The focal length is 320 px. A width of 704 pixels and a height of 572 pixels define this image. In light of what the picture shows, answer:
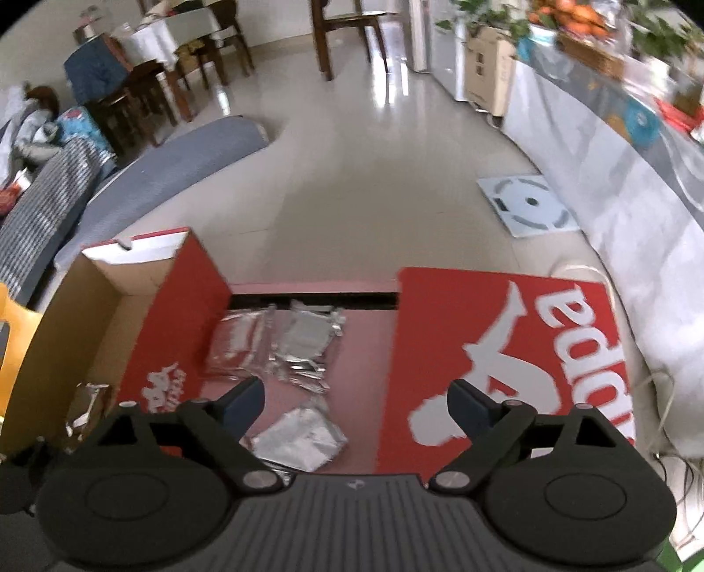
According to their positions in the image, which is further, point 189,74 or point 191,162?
point 189,74

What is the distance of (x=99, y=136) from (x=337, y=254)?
149.1cm

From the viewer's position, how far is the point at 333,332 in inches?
12.77

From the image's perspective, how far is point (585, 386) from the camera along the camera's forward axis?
0.23 meters

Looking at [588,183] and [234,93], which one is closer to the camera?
[588,183]

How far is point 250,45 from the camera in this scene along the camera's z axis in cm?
272.7

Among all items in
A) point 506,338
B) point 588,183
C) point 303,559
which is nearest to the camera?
point 303,559

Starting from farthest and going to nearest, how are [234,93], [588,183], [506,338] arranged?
[234,93] > [588,183] > [506,338]

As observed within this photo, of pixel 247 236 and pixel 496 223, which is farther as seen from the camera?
pixel 247 236

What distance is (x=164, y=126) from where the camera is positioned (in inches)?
68.20

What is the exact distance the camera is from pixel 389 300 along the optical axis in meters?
0.37

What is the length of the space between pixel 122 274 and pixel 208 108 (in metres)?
1.97

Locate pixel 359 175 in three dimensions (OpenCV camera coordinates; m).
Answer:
(0.019, -0.402, 0.964)

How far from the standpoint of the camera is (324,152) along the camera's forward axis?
3.540 feet

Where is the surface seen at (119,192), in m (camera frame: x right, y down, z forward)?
(-1.005, -0.483, 1.077)

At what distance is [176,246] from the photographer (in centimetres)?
32.5

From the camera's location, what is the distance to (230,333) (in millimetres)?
331

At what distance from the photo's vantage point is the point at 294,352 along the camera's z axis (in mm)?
307

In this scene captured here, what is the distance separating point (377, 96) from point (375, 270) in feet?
3.75

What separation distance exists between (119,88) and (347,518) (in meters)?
2.02

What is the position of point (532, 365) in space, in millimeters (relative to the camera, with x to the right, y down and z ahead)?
(156, 53, 253)

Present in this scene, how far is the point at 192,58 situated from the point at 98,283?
2840 mm

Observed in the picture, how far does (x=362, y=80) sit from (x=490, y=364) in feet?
6.12
